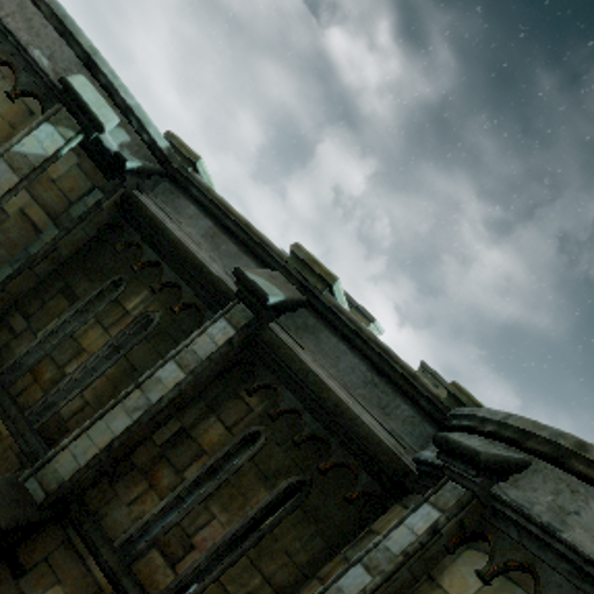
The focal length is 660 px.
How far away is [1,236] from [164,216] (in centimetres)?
260

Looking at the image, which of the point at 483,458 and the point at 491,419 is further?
the point at 491,419

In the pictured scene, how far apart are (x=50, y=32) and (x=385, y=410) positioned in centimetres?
763

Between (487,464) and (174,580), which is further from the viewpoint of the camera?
(174,580)

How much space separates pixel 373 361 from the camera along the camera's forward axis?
8.78 m

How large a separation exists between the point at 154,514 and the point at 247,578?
1599 mm

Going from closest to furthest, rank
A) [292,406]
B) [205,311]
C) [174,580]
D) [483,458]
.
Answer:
1. [483,458]
2. [174,580]
3. [292,406]
4. [205,311]

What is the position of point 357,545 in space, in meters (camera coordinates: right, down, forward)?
(0.72, 2.95, 7.40)

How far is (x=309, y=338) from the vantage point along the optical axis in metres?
9.32

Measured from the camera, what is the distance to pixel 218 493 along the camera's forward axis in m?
8.49

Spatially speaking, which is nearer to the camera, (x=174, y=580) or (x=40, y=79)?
(x=174, y=580)

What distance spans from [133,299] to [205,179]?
2430 millimetres

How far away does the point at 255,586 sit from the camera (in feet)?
25.2

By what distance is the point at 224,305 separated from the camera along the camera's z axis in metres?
9.79

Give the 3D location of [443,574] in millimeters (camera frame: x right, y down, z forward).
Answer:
(1359, 2553, 5695)

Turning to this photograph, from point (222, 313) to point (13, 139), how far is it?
4.26m

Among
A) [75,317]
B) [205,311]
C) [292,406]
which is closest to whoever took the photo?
[292,406]

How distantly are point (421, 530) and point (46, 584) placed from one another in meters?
5.30

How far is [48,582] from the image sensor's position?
8241mm

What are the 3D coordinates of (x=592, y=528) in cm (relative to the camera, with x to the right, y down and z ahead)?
(235, 184, 495)

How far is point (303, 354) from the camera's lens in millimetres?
9066

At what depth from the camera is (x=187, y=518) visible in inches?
331

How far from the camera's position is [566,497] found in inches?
210
